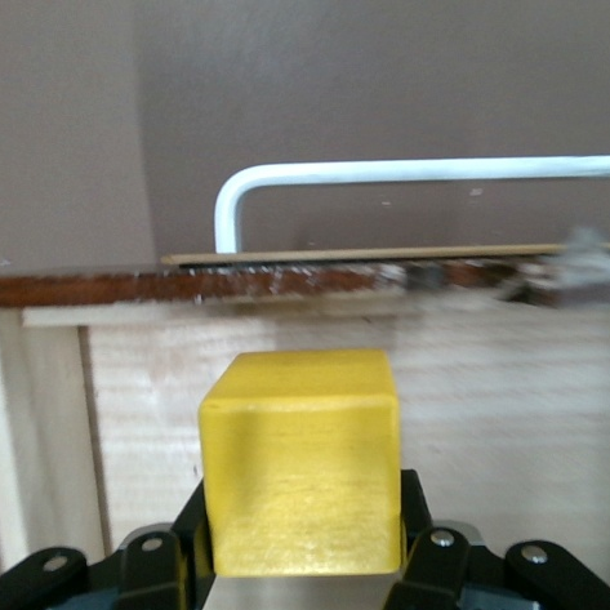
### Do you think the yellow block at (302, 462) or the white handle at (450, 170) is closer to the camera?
yellow block

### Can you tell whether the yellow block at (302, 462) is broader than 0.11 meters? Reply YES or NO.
NO.

